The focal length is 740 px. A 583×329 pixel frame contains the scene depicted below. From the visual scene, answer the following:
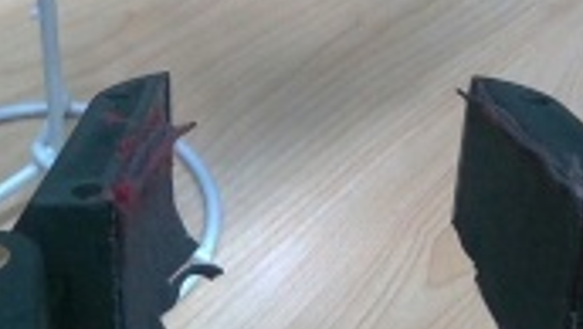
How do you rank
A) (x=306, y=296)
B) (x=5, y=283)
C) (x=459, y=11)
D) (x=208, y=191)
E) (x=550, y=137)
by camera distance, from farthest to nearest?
(x=459, y=11) > (x=208, y=191) > (x=306, y=296) > (x=550, y=137) > (x=5, y=283)

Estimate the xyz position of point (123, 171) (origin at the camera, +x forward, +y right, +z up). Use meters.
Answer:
(0.079, -0.018, -0.001)

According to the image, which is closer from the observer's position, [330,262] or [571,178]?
[571,178]

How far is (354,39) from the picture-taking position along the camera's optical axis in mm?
410

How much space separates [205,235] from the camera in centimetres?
28.1

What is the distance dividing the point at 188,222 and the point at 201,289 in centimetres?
3.3

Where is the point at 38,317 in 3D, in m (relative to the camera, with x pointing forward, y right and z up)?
(0.062, -0.021, -0.013)

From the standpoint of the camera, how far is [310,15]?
0.42 meters

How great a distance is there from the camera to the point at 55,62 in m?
0.24

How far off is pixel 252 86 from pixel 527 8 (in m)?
0.20

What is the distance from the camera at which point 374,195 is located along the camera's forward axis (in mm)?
314

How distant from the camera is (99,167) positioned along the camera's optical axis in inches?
3.10

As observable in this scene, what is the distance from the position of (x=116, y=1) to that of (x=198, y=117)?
0.12 metres

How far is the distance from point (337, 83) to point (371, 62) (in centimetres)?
3.0

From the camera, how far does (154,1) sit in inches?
16.55

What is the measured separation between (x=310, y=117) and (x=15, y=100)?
139 millimetres

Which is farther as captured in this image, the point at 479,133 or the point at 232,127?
the point at 232,127

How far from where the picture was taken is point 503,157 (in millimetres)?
94

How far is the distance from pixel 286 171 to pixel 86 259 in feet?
0.81

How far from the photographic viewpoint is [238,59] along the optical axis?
381mm

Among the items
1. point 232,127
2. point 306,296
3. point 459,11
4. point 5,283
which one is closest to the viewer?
point 5,283

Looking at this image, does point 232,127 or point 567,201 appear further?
point 232,127

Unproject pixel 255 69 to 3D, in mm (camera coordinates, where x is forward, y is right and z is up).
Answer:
(376, -19, 49)
